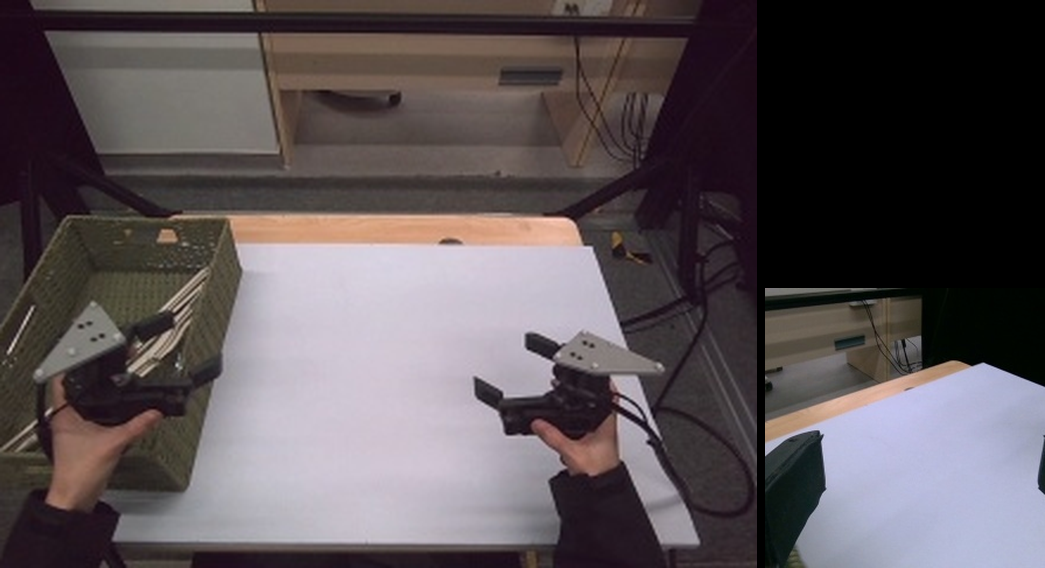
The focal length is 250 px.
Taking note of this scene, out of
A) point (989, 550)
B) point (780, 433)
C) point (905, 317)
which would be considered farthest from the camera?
point (905, 317)

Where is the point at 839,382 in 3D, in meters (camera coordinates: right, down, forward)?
(-0.489, -0.334, 1.873)

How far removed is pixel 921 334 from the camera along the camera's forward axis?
1.537 metres

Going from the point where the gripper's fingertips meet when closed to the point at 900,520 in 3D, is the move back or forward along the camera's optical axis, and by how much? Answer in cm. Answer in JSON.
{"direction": "forward", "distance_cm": 19.3}

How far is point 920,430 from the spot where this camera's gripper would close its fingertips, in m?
0.343

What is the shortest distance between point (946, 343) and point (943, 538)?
51.45 inches

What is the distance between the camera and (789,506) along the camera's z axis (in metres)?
0.072

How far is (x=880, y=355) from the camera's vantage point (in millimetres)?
1773

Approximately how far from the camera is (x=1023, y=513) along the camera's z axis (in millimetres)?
319

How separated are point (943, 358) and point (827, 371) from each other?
1.014 meters

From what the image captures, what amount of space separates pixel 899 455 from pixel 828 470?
110 millimetres

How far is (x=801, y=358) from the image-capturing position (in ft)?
4.654

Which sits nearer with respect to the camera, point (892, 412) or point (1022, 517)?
point (1022, 517)

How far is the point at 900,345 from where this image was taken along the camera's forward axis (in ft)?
6.549

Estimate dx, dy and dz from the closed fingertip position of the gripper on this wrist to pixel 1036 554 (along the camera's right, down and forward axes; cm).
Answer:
(13.4, 13.3, 16.4)

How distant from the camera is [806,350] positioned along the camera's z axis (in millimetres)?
1415

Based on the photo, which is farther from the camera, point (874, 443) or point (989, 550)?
point (874, 443)

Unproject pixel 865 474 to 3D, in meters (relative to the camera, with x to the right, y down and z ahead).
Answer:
(-0.056, 0.067, 0.365)

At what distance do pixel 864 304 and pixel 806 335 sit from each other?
1.282 feet

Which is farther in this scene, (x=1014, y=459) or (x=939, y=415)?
(x=939, y=415)

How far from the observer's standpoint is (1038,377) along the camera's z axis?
38.81 inches

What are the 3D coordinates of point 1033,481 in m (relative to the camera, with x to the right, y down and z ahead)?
(0.187, 0.077, 0.365)

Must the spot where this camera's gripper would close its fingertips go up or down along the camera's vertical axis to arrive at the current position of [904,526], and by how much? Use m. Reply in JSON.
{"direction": "down", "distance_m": 0.110}

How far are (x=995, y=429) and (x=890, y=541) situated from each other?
28.7cm

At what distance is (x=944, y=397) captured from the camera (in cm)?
56.1

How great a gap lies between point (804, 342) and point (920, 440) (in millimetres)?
1218

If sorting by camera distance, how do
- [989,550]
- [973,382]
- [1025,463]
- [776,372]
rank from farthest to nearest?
[776,372] → [973,382] → [1025,463] → [989,550]
